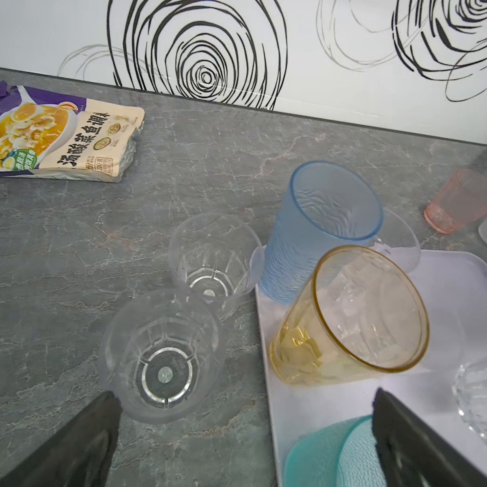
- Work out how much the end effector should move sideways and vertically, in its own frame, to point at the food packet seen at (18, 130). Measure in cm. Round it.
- 29 cm left, 5 cm up
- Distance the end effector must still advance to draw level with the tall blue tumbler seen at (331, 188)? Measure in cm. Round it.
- 19 cm
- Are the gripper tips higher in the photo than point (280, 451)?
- yes
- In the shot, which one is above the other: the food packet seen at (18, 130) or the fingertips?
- the food packet seen at (18, 130)
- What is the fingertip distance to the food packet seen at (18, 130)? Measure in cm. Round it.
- 43 cm
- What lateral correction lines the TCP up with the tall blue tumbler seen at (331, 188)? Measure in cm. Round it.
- 8 cm right
